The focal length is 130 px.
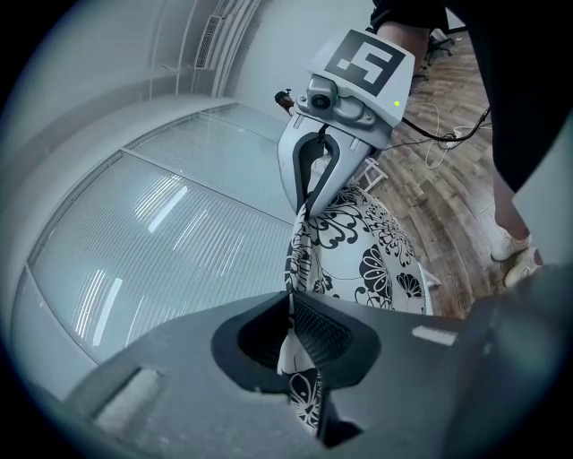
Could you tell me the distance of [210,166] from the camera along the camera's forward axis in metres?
0.853

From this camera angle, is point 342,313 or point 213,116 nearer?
point 342,313

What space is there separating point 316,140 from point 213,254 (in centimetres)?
63.8

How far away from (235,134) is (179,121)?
0.695 metres

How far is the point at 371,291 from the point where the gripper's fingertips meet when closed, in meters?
0.089

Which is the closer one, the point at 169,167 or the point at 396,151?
the point at 169,167

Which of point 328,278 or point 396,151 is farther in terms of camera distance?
point 396,151

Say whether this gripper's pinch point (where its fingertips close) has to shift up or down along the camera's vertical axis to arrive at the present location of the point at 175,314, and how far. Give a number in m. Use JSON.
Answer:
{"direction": "down", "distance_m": 0.307}

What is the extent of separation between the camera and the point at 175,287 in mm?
439

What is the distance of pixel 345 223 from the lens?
15.8 centimetres

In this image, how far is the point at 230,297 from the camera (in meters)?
0.525

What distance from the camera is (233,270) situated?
59.1 cm

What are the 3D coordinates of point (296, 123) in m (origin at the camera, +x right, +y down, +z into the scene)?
(0.010, -0.122, 0.139)

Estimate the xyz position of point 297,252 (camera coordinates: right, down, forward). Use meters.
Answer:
(0.009, 0.027, 0.128)

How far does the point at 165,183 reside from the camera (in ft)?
2.095

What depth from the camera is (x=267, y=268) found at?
26.20 inches

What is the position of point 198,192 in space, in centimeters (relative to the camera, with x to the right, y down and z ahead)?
(-54.0, -19.7, 71.1)

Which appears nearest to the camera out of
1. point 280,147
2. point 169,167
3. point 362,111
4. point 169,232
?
point 362,111

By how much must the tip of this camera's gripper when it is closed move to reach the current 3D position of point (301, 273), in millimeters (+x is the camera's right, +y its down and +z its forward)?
(5, -7, 13)

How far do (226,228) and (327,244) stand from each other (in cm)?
65.1

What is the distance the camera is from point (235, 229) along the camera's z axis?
0.700m

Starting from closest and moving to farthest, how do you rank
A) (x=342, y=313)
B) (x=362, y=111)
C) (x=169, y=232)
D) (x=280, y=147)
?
(x=342, y=313) < (x=362, y=111) < (x=280, y=147) < (x=169, y=232)

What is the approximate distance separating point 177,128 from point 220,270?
146.0 centimetres

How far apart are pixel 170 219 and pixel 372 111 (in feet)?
2.768

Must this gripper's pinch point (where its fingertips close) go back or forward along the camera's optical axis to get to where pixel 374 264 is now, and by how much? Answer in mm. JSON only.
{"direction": "forward", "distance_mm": 30}

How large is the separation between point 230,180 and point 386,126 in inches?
36.30

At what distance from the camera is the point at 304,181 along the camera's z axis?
162mm
